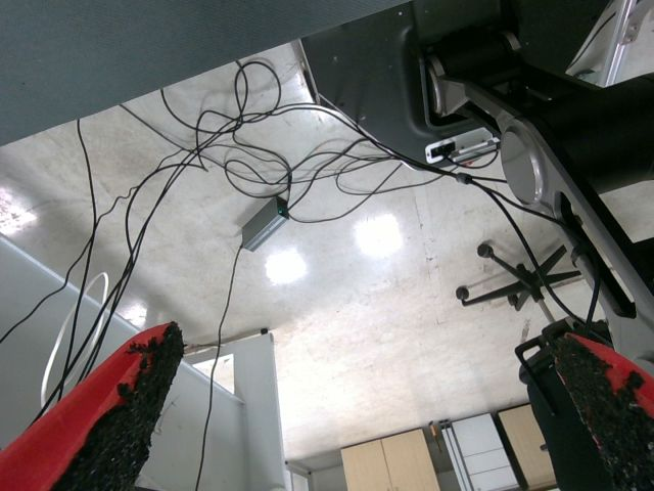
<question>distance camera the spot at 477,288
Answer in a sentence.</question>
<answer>The distance between the lens and the spot at 477,288 is 217.2 cm.</answer>
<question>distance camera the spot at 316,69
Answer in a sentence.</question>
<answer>The distance between the lens and the spot at 316,69 is 79.5 cm.</answer>
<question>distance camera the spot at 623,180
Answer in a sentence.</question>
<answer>The distance between the lens and the spot at 623,180 is 44.6 cm.</answer>
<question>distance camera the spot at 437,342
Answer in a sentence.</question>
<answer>The distance between the lens and the spot at 437,342 is 262.0 cm.</answer>
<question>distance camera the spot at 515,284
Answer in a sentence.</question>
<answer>The distance between the lens and the spot at 515,284 is 200.4 cm.</answer>
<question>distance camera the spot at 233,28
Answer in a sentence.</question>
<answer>The distance between the lens and the spot at 233,28 is 16.4 cm.</answer>
